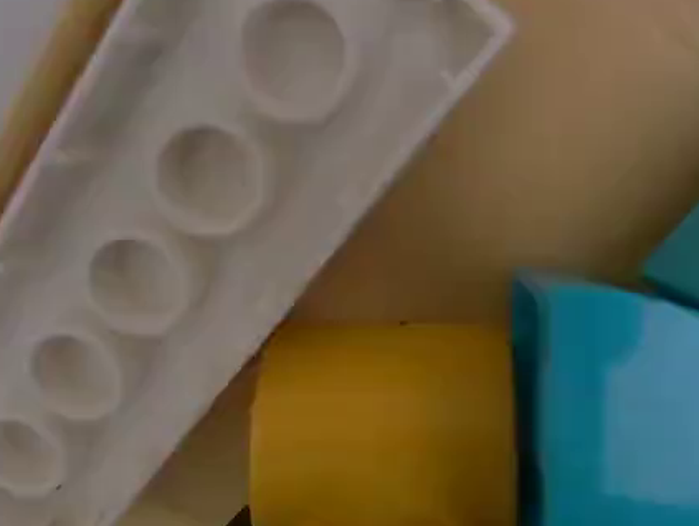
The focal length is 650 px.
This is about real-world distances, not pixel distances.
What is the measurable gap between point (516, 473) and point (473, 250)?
0.028m

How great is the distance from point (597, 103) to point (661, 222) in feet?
0.055

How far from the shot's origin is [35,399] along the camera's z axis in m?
0.084

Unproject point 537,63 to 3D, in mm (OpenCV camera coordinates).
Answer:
(21, -22, 72)

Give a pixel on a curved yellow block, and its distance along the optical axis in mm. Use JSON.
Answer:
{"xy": [384, 425], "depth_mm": 70}

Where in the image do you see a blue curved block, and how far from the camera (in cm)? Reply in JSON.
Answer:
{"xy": [688, 506], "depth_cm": 5.3}

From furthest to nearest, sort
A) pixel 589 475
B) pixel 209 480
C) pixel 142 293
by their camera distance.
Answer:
pixel 209 480 → pixel 142 293 → pixel 589 475

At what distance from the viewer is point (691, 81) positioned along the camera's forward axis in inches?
2.78

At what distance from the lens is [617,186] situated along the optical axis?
0.076m

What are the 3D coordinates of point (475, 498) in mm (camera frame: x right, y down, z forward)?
(14, 25, 68)

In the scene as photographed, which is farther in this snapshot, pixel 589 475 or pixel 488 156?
pixel 488 156

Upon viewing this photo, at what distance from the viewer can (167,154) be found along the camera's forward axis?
0.071 m

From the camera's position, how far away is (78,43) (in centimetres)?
7.3

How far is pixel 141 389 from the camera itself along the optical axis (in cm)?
8.1

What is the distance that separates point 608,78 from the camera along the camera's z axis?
2.83 inches

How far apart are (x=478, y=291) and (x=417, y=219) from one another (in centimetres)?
1.3

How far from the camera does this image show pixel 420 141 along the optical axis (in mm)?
66

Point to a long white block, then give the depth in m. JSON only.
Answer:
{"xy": [185, 109], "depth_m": 0.068}

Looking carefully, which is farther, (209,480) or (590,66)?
(209,480)
